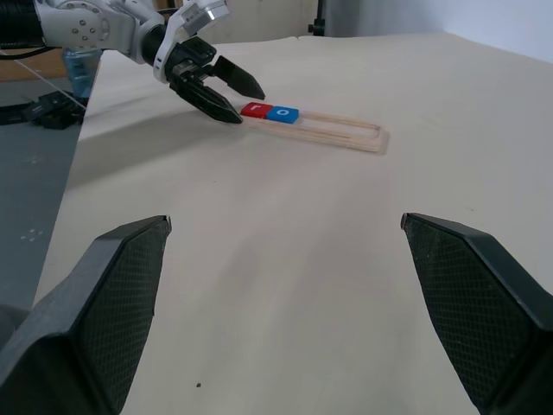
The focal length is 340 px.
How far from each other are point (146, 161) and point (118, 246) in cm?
30.6

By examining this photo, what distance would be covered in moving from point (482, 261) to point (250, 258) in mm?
178

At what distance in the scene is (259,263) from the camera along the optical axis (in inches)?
9.04

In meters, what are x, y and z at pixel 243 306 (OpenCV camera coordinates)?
(-0.017, 0.059, 0.202)

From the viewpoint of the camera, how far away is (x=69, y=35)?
34.5 centimetres

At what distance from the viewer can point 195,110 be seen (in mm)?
462

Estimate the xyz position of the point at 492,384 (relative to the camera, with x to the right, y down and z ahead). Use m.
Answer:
(0.042, 0.034, 0.064)

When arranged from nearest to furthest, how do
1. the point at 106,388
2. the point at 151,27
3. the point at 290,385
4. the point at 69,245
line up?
1. the point at 106,388
2. the point at 290,385
3. the point at 69,245
4. the point at 151,27

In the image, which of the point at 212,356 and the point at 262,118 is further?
the point at 262,118

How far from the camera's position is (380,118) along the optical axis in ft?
1.368

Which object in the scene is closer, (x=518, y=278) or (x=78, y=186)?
(x=518, y=278)

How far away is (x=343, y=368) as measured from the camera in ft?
0.538

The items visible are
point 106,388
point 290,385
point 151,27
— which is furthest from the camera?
point 151,27

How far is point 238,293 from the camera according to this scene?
20.9cm

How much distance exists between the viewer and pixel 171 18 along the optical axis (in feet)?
1.196

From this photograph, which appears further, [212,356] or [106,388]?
[212,356]

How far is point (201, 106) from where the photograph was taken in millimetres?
396

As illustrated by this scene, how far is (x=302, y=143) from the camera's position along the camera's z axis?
1.239 feet

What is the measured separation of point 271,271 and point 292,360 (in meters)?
0.063

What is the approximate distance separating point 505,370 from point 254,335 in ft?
0.462

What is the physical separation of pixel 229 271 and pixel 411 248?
145 millimetres

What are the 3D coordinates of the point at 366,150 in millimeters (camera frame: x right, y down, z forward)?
(98, -59, 352)
